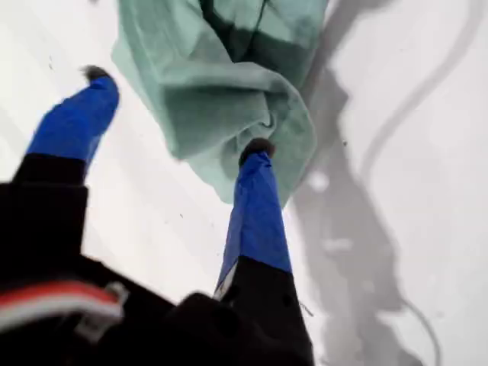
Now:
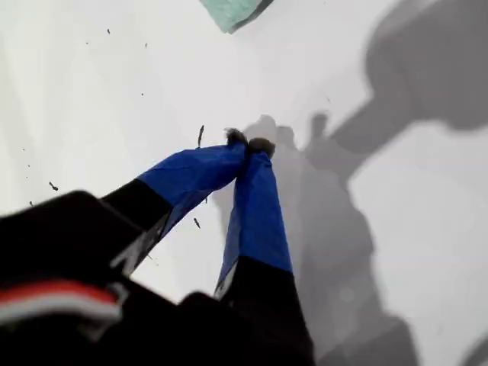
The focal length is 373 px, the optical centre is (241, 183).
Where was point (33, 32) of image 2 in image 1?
[129, 203]
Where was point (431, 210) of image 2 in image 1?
[420, 274]
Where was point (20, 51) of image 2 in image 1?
[119, 216]
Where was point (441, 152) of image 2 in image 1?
[416, 245]
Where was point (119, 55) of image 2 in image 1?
[203, 212]
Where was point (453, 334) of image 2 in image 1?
[450, 336]
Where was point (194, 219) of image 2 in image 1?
hidden
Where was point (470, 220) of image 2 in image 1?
[440, 277]
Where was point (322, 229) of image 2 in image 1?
[365, 295]
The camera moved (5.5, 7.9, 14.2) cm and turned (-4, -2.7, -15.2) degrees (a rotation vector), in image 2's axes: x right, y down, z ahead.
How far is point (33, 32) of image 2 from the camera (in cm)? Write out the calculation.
Match in image 1: (129, 203)
Lens distortion: small
Corrected for the turn = (129, 203) rotated by (4, 2.7, 15.2) degrees = (150, 150)
Shift in y = 150 - 32 = 118 px
Pixels from centre = 150 - 183 = -33 px
Depth = (focal length * move down - pixels from centre * move ahead) / shift = (373 * 7.9 - (-33) * 14.2) / 118 = (2946.7 - (-468.6)) / 118 = 3415.3 / 118 = 28.9 cm
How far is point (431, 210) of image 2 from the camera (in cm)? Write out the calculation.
Match in image 1: (420, 274)
Lens distortion: small
Corrected for the turn = (420, 274) rotated by (4, 2.7, 15.2) degrees = (411, 295)
Shift in y = 295 - 210 = 85 px
Pixels from centre = 295 - 183 = 112 px
Depth = (focal length * move down - pixels from centre * move ahead) / shift = (373 * 7.9 - 112 * 14.2) / 85 = (2946.7 - 1590.4) / 85 = 1356.3 / 85 = 16.0 cm
